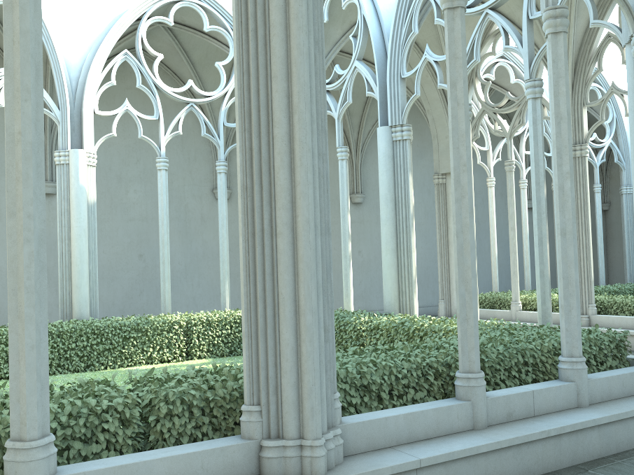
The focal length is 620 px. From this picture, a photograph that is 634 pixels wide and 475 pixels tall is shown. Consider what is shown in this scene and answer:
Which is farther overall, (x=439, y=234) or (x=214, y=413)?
(x=439, y=234)

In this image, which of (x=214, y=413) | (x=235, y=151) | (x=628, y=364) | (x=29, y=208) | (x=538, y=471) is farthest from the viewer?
(x=235, y=151)

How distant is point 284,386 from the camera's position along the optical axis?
13.3ft

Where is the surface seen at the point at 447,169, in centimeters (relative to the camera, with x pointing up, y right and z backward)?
(173, 333, -1594)

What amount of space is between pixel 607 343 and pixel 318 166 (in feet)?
13.5

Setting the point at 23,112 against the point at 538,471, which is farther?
the point at 538,471

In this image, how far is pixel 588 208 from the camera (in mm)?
12726

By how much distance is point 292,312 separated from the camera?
4061mm

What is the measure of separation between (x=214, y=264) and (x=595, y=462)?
1331cm

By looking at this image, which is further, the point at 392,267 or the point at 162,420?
the point at 392,267

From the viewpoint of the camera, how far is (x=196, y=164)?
56.7ft

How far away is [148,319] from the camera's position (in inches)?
439

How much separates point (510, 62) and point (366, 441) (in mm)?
15681

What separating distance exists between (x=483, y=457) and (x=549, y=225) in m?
21.5

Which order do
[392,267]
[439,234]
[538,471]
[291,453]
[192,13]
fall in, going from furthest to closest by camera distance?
[439,234]
[192,13]
[392,267]
[538,471]
[291,453]

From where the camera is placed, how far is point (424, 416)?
15.5 feet

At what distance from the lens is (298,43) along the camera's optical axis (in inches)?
162

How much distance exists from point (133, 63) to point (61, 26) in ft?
5.41

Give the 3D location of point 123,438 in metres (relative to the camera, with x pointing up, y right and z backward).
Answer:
(-1.31, -1.26, -4.01)

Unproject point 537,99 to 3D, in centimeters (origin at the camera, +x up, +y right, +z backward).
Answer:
(179, 286, -813)

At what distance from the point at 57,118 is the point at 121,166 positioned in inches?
185

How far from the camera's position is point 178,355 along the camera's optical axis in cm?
1133

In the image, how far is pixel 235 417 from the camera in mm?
4433
